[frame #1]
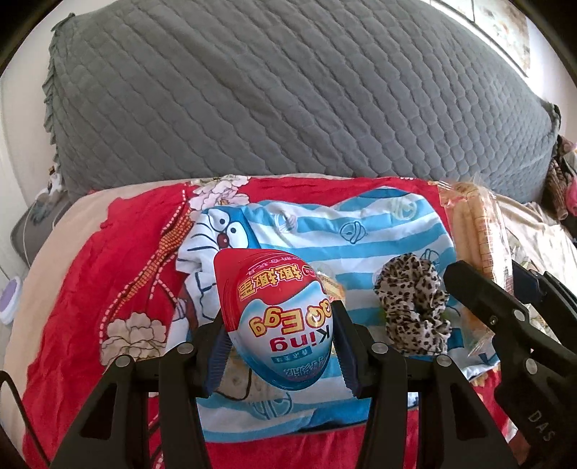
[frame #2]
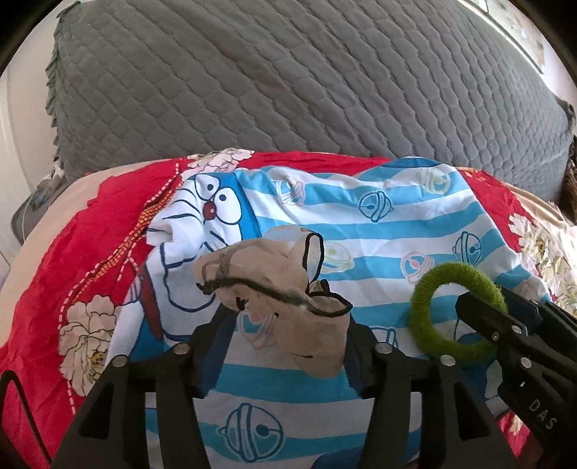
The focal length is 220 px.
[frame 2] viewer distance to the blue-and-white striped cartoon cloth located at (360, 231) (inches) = 8.0
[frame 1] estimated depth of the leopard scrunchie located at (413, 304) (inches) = 6.7
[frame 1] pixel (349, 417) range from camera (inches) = 4.5
